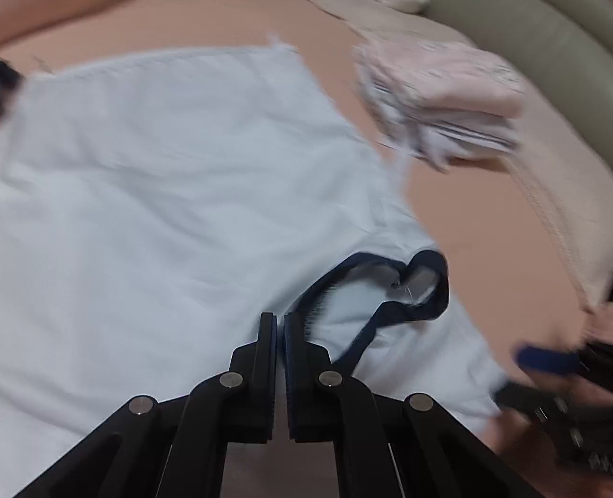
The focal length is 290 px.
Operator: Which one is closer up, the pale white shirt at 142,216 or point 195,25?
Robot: The pale white shirt at 142,216
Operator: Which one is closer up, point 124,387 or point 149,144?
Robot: Point 124,387
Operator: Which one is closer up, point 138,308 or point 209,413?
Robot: Point 209,413
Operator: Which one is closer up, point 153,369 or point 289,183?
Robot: Point 153,369
